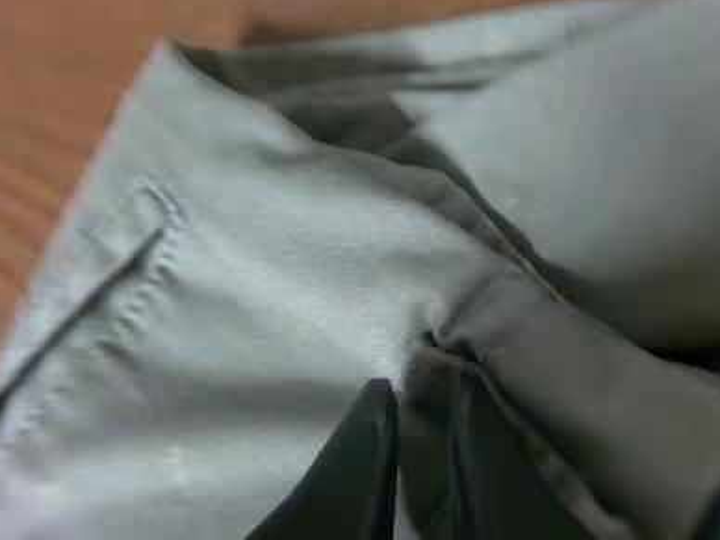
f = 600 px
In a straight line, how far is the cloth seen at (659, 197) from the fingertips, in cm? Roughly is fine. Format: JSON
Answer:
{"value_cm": 6}
